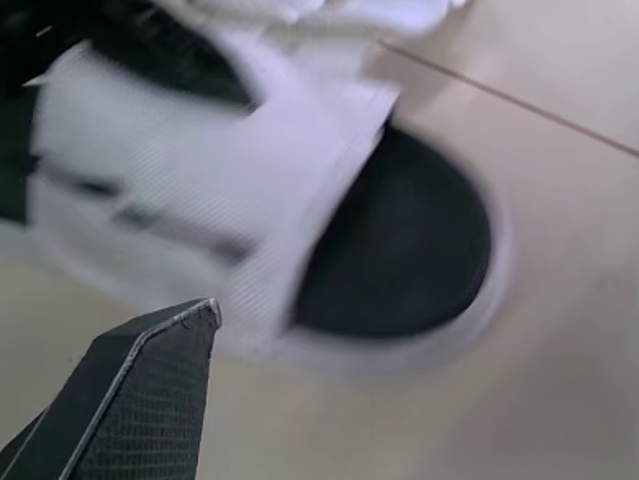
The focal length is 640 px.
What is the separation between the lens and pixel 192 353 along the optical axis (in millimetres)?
96

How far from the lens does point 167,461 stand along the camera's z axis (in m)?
0.080

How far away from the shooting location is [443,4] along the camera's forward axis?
0.327 metres

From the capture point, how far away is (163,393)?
0.082 metres

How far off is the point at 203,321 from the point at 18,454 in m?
0.041

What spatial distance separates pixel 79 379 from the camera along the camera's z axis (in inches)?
2.94

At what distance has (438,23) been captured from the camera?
0.335m

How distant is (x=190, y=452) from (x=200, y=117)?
109mm

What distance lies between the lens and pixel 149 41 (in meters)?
0.180

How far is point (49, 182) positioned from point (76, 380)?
0.129 m

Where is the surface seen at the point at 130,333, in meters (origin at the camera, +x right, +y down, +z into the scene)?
(-0.024, 0.012, 0.083)

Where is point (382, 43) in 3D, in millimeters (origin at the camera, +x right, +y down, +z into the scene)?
(33, -100, 327)

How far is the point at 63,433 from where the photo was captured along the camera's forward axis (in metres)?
0.066

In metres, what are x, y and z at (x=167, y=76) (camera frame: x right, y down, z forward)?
(-0.041, -0.045, 0.181)

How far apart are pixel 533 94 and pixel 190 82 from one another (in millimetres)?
173

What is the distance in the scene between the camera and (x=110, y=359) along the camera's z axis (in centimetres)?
7.7
